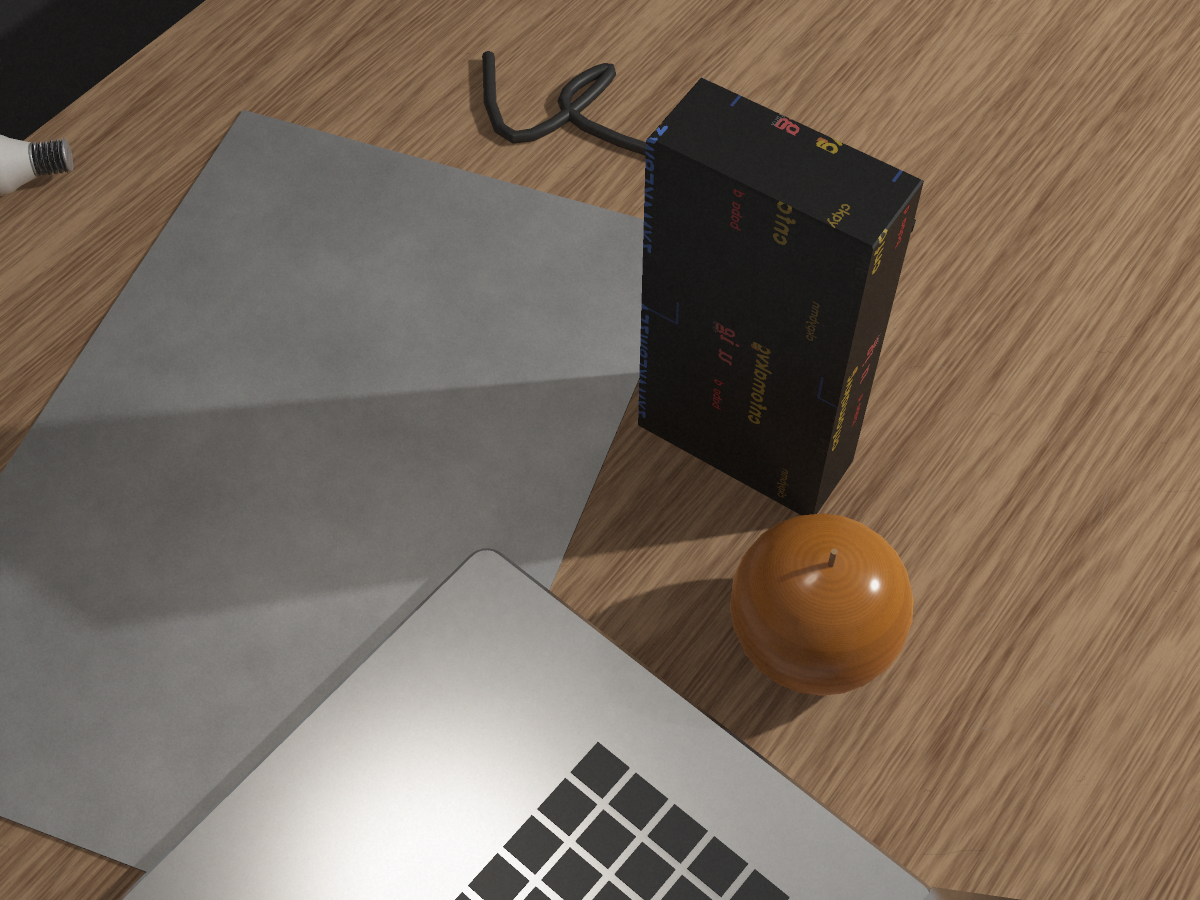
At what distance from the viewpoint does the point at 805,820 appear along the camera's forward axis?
22.71 inches

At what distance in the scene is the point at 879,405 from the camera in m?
0.69

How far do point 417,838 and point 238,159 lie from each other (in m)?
0.37

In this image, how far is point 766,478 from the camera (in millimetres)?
655

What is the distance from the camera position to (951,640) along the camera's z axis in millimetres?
631

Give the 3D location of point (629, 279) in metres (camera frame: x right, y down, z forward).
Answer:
(0.014, -0.081, 0.729)

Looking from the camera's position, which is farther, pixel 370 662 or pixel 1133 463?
pixel 1133 463

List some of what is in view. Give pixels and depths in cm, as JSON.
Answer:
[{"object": "box", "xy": [765, 291], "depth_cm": 55.8}]

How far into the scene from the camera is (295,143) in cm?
77.7

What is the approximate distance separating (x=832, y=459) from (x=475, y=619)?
0.16 meters

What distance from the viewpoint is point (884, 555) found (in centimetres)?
58.5

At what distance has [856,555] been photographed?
0.58 m

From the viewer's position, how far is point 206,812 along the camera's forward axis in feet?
1.94

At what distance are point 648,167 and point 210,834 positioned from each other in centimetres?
29.4

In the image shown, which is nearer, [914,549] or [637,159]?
[914,549]

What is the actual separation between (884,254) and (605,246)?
9.32 inches

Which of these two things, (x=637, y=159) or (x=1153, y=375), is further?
(x=637, y=159)

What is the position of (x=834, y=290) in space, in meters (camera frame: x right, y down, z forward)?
(0.081, -0.055, 0.534)
